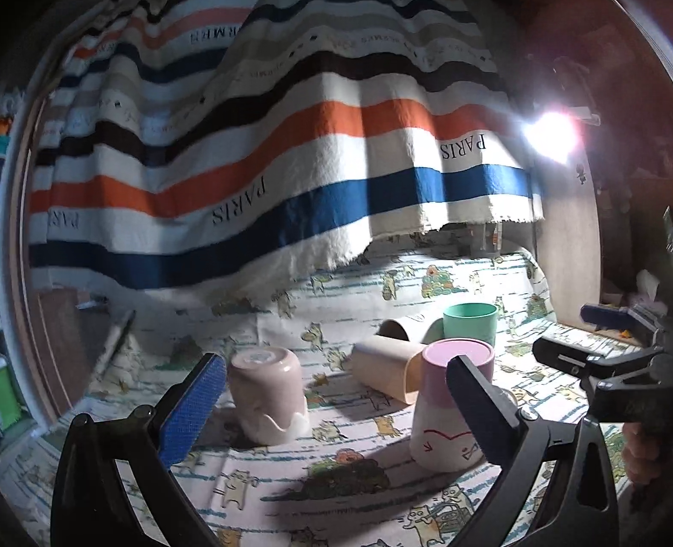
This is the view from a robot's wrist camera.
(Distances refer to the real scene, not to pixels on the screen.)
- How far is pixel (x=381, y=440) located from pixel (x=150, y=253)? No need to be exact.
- 0.44 m
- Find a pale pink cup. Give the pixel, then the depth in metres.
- (x=267, y=396), 0.23 m
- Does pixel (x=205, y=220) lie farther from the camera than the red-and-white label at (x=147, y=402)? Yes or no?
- not in this picture
